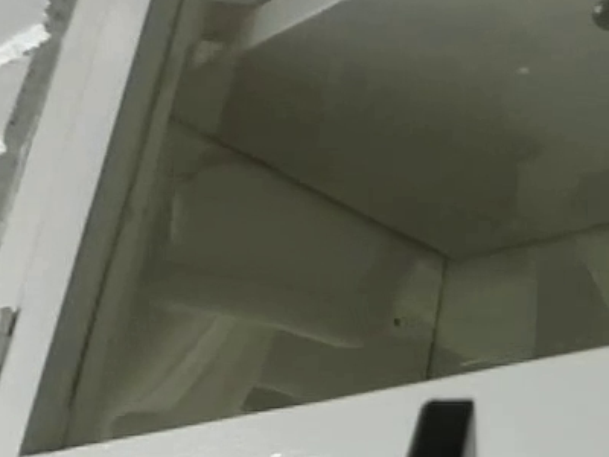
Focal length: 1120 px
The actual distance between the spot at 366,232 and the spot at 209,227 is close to 5in.
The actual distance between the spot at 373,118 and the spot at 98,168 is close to 6in.
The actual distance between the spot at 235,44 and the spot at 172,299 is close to 6in.
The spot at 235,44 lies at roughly 25in from the camera.
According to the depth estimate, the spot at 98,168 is 23in from the camera.
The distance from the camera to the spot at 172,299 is 25in.
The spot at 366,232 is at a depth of 30in.
